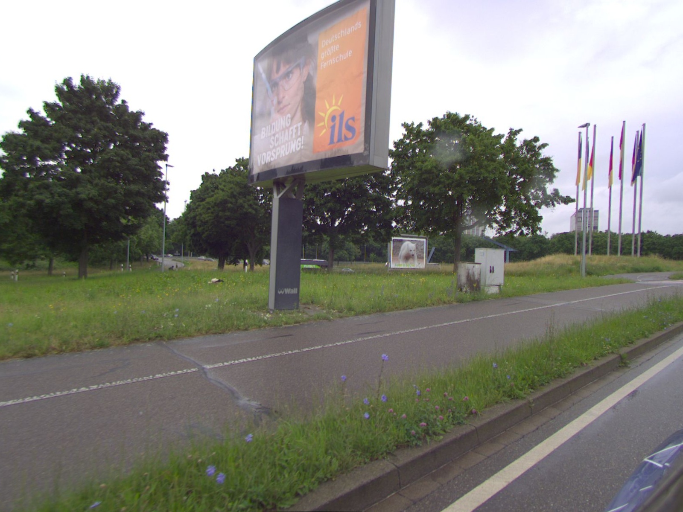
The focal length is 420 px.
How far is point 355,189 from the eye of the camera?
115 ft

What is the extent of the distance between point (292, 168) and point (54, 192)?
2469cm

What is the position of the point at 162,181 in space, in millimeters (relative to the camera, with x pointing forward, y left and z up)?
(36905, 15946, 6380)

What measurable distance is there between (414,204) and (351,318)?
28.9 m

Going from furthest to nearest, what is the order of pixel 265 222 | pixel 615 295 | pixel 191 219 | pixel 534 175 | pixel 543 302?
pixel 191 219, pixel 265 222, pixel 534 175, pixel 615 295, pixel 543 302

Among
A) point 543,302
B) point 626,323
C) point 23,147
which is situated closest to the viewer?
point 626,323

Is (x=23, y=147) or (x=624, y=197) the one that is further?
(x=624, y=197)

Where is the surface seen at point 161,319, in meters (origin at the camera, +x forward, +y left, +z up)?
(6.67, 2.89, -0.98)

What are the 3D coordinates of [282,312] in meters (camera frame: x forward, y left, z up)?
(8.30, 1.17, -1.08)

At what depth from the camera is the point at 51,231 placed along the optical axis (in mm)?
29714

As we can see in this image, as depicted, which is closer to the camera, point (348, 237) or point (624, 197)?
point (348, 237)

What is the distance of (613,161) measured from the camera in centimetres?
6945

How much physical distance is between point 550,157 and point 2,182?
3836 cm

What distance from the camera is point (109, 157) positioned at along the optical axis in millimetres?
27634

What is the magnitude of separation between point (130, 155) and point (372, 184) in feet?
67.7

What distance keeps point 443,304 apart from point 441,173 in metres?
21.6

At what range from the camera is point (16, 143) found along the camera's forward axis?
27.1 meters

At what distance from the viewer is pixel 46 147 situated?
27.2 meters

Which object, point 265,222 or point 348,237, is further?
point 265,222

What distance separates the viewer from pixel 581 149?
67733 mm

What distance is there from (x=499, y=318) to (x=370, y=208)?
88.6 ft

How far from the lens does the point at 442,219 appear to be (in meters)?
33.8

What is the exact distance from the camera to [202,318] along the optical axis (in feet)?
23.0
